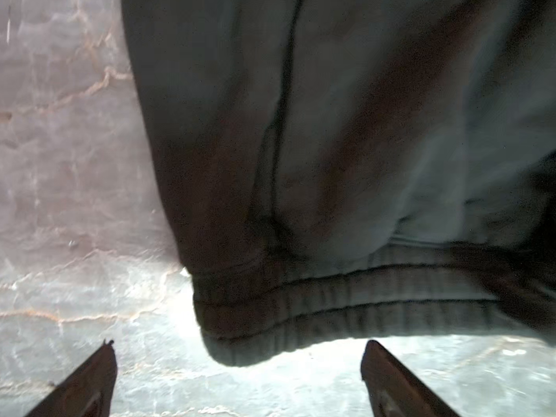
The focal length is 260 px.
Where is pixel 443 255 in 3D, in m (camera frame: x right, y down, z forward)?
(0.080, 0.022, 0.146)

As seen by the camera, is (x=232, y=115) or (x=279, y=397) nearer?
(x=232, y=115)

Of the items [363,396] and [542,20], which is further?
[363,396]

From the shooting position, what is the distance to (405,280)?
0.456 feet

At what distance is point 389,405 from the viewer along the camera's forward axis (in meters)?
0.086

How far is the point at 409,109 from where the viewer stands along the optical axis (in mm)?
127

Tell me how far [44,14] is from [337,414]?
28.0cm

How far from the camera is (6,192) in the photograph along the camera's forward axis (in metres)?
0.124

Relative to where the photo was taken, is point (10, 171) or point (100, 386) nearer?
point (100, 386)

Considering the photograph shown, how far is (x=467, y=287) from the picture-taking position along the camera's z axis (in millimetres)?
141

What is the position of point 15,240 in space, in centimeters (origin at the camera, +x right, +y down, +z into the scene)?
(-14.6, 1.7, 12.8)

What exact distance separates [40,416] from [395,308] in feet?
0.452

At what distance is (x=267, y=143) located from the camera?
0.444 feet

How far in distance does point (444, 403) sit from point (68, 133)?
183mm

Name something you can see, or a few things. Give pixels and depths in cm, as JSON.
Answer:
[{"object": "thick ribbed waistband", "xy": [355, 310], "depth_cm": 13.7}]

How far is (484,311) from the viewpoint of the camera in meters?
0.140

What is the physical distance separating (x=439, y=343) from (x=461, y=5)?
182 millimetres

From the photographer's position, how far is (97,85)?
0.421 feet
